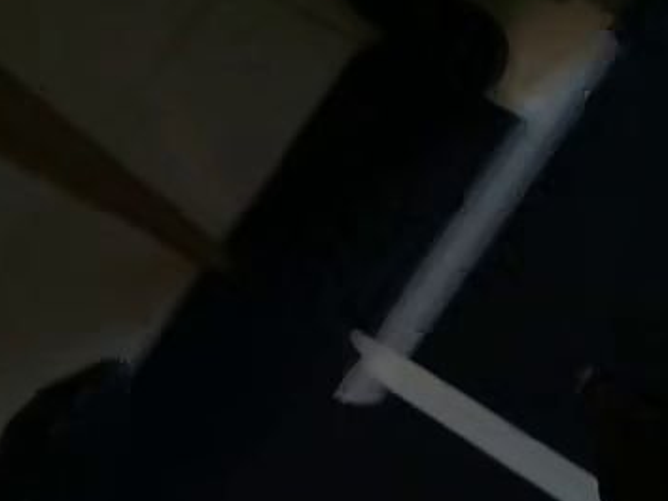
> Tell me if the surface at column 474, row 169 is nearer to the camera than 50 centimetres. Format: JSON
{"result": false}
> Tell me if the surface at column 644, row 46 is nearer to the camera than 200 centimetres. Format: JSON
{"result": true}
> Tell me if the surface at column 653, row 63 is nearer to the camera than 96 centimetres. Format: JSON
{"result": true}
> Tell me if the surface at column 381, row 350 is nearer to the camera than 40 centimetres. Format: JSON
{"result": false}
